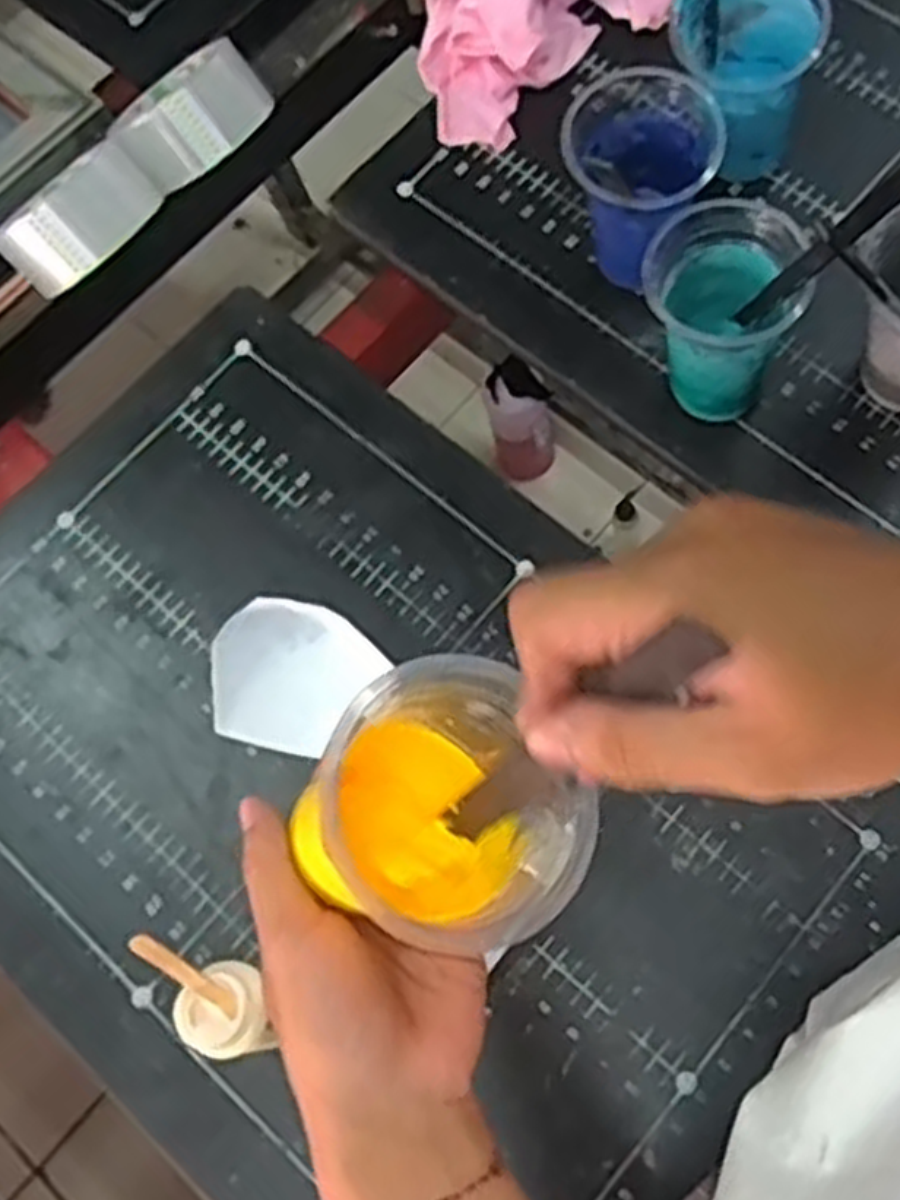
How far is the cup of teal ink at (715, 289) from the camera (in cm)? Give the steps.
Edge pixels: (728, 198), (728, 423)
True size ≈ 13.1 cm
Size in pixels = 423 − 198 = 225 px
Focal length ≈ 1080 px
Depth = focal length × true size / size in pixels = 1080 × 13.1 / 225 = 62.9 cm
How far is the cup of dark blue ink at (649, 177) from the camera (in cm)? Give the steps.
Edge pixels: (639, 66), (639, 293)
True size ≈ 13.6 cm
Size in pixels = 293 − 66 = 227 px
Depth = focal length × true size / size in pixels = 1080 × 13.6 / 227 = 64.7 cm
